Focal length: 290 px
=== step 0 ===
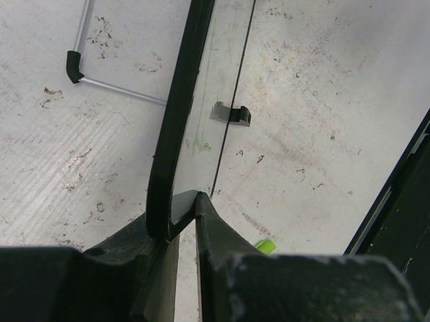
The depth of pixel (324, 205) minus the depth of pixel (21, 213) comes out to 10.9 centimeters.
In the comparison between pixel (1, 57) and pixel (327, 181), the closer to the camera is pixel (1, 57).
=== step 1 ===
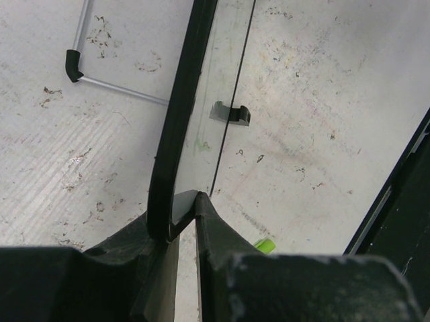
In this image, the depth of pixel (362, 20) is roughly 35.6 centimeters.
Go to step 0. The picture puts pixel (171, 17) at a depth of 27.6 centimeters.
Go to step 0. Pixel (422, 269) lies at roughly 39.2 centimeters from the camera.
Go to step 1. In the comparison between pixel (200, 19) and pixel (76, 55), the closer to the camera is pixel (200, 19).
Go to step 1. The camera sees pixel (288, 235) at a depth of 32.4 centimeters.
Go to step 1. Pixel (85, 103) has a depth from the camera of 24.9 centimeters.
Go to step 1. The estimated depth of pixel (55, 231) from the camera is 24.1 centimeters.
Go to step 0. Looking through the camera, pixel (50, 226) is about 24.0 centimeters away.
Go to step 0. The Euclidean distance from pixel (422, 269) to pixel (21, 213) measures 47.1 centimeters.
